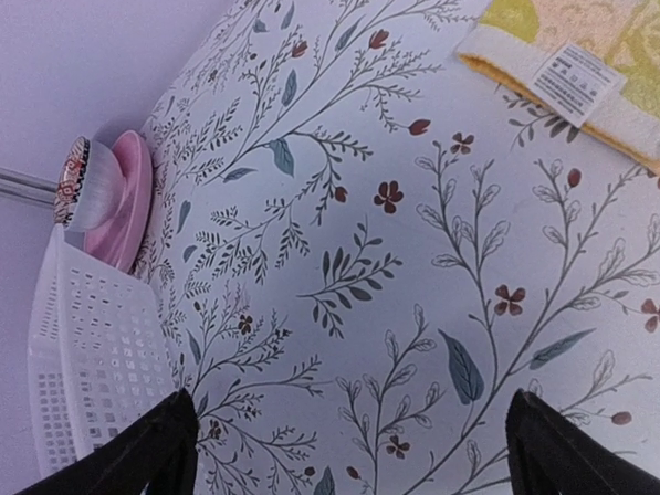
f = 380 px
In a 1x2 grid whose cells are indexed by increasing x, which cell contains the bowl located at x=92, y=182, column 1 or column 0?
Column 0
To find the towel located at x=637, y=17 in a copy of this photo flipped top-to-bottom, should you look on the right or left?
Right
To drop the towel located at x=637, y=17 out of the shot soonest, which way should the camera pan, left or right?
Left
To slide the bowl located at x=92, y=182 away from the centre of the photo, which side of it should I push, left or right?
Right
